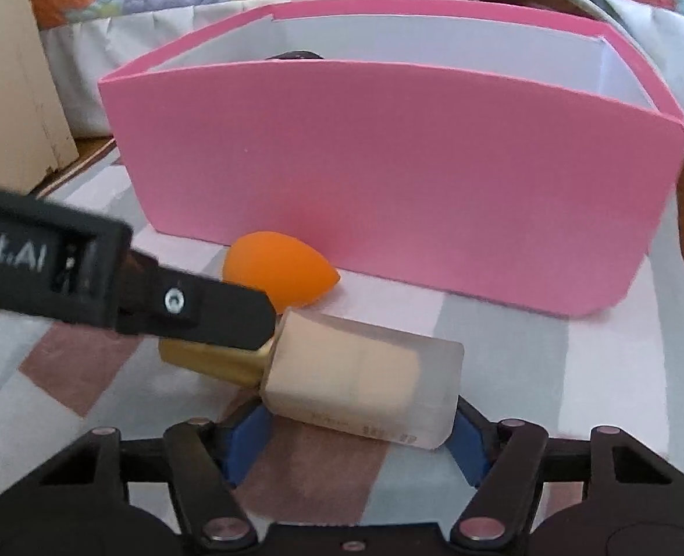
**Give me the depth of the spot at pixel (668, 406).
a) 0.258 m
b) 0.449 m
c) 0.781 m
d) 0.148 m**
d

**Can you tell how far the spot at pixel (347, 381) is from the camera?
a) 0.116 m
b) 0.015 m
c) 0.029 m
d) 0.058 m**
a

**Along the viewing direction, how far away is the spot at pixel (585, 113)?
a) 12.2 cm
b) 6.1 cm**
a

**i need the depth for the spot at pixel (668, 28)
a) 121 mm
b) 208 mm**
b

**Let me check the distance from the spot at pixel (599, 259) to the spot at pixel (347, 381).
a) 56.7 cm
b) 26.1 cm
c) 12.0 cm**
c

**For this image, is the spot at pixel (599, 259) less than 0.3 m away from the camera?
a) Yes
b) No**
a

